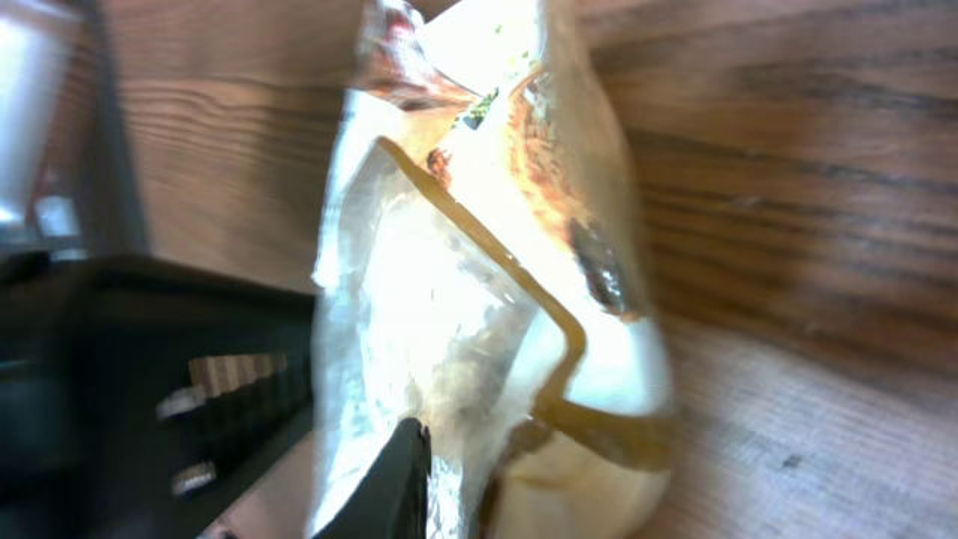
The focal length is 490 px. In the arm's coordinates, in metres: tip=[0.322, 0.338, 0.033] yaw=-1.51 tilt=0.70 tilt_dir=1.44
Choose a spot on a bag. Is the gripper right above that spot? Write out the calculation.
Bag: at (479, 256)
Where the gripper would land: (565, 376)
Offset right in the picture ≈ -0.021 m
Offset up in the picture ≈ 0.028 m
Picture right, in the arm's axes = (cos(yaw), sin(yaw)) = (cos(-1.51), sin(-1.51)) = (0.061, -0.998)
Picture up, in the arm's axes = (-sin(yaw), cos(yaw)) = (0.998, 0.061)
Move = offset right * picture right + offset up * picture up = -0.021 * (0.061, -0.998) + 0.028 * (0.998, 0.061) = (0.027, 0.023) m
Target = tip + move = (0.322, 0.338) + (0.027, 0.023) = (0.349, 0.361) m
Distance to move = sqrt(0.027^2 + 0.023^2) = 0.035 m
Lined up (within 0.02 m)? 0.035 >= 0.02, so no
